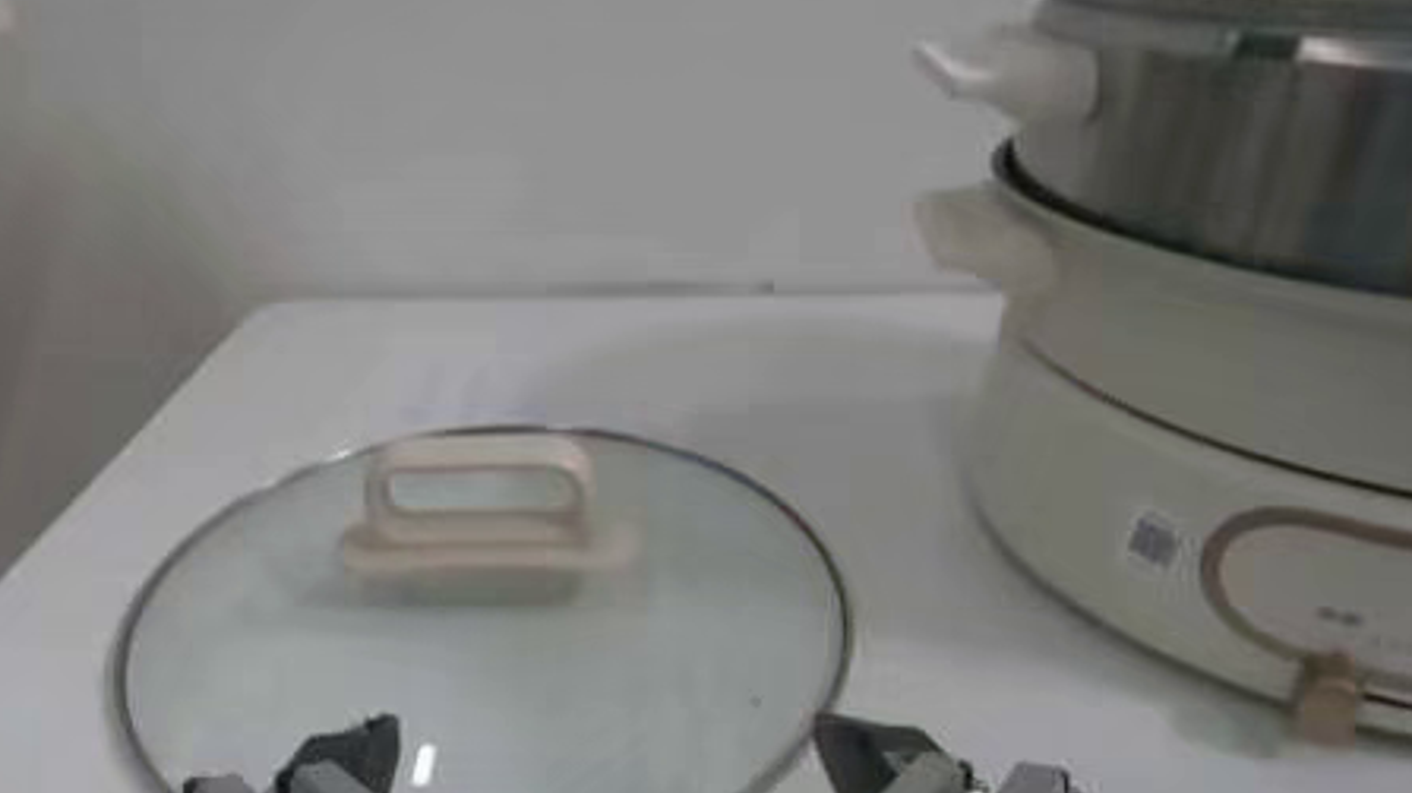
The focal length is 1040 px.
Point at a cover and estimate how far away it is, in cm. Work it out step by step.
Location: (488, 627)
Edges: (118, 627), (854, 627)
Apparent size = 854 - 118 = 736 px
Real size ≈ 28.9 cm
Distance = focal length * real size / apparent size = 1040 * 28.9 / 736 = 40.8 cm
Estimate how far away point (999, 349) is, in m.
0.423
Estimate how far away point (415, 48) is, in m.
0.666
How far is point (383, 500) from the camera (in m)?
0.405
